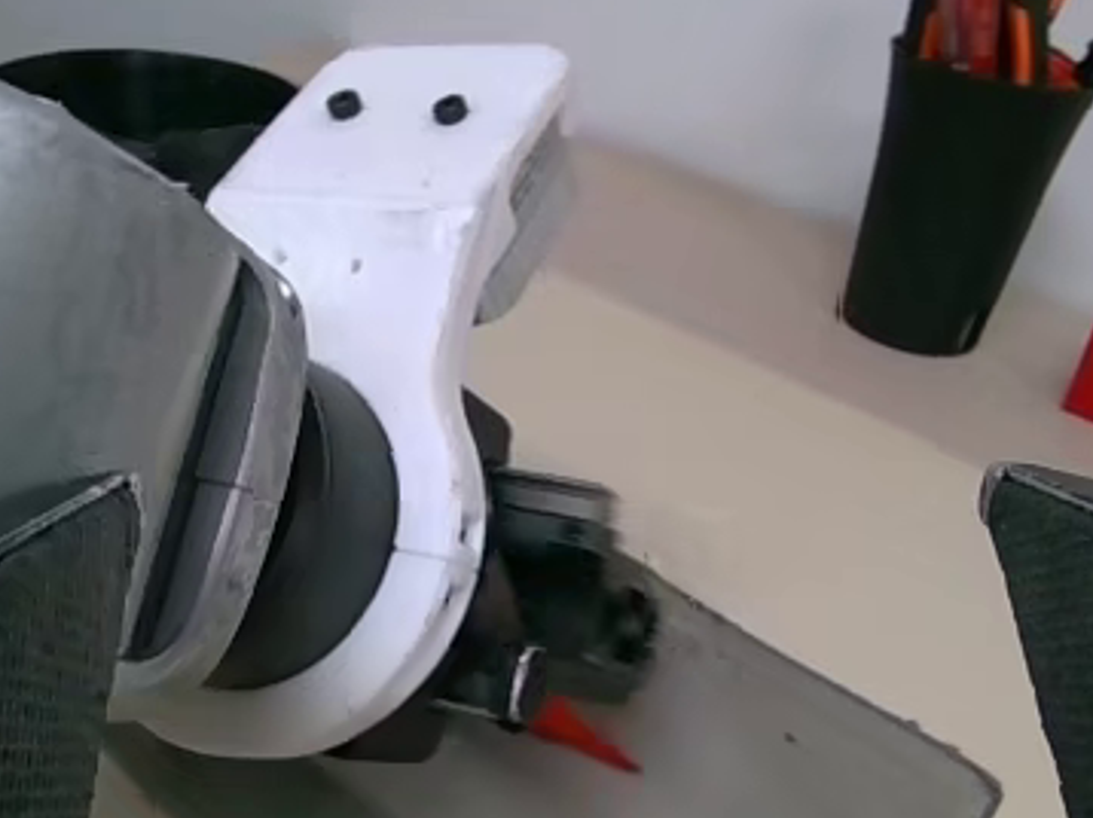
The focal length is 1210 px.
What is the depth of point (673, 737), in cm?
28.0
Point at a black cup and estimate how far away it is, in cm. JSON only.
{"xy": [920, 276], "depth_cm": 48.2}
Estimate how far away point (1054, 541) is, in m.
0.091
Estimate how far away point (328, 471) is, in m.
0.153
